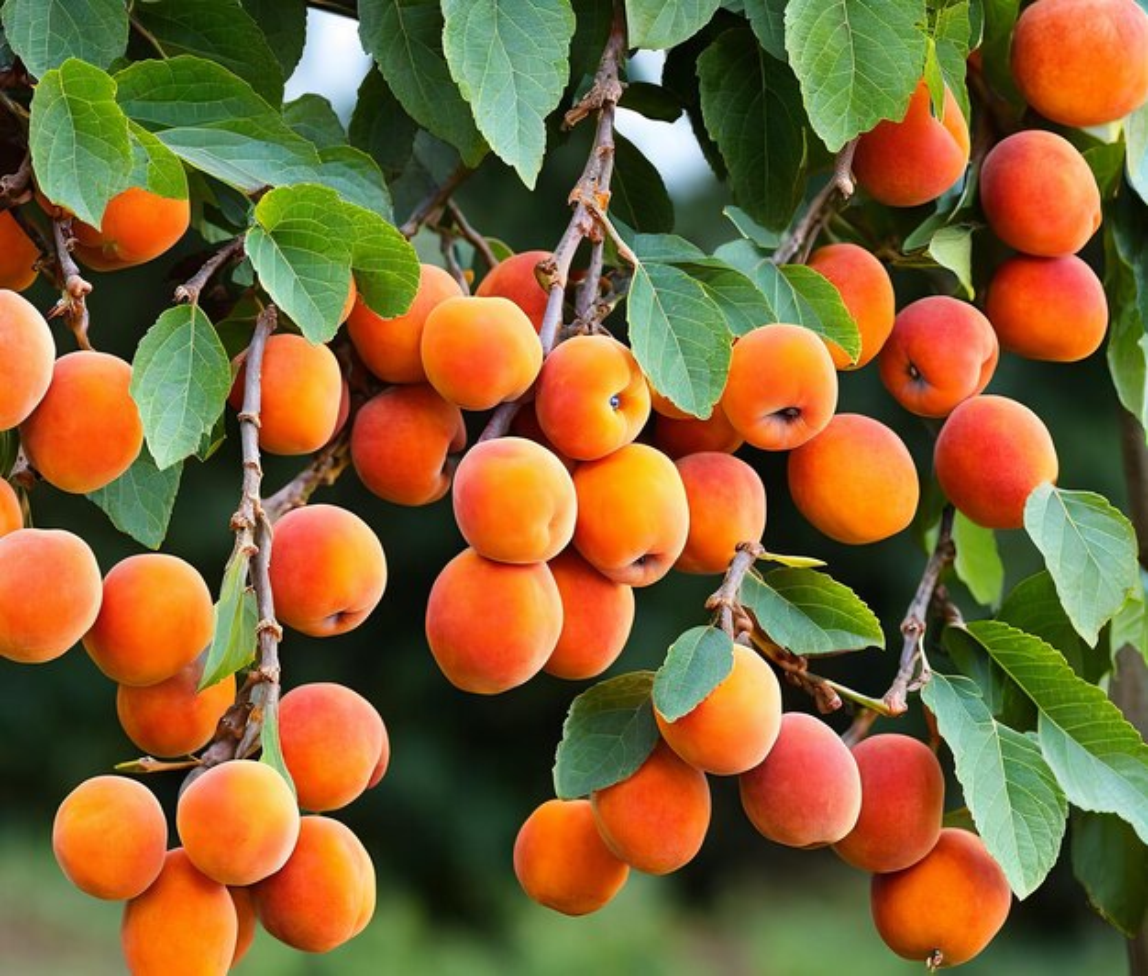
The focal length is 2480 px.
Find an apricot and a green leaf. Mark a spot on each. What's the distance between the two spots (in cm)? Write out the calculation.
Apricot: pixel (943, 901), depth ~ 85.9 cm
Green leaf: pixel (1002, 784), depth ~ 83.5 cm
Offset in the image plane ~ 4.6 cm
Depth offset = 85.9 - 83.5 = 2.4 cm
Straight-line distance = sqrt(offset in the image plane**2 + depth offset**2) = sqrt(4.6**2 + 2.4**2) = 5.2 cm
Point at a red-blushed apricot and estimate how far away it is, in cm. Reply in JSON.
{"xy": [85, 424], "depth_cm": 77.8}
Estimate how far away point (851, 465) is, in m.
0.877
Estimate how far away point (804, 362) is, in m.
0.822
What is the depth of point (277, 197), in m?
0.792
